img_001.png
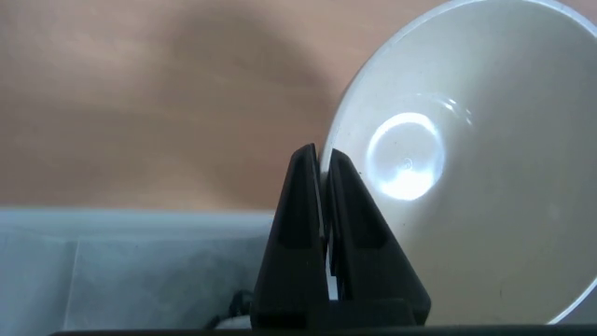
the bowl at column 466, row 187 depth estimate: 17.2 centimeters.
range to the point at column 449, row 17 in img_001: 11.8 centimeters.
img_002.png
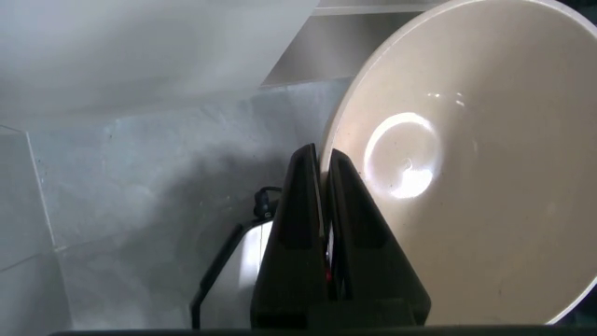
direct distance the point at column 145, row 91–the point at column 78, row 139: 28.2 centimeters.
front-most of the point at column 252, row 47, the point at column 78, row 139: The point at column 252, row 47.
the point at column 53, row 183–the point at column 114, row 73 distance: 37.5 centimeters.
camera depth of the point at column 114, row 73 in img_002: 34.7 centimeters.
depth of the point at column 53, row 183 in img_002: 58.1 centimeters.
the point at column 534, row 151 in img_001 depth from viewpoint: 15.7 centimeters.
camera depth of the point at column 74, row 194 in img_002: 59.4 centimeters.
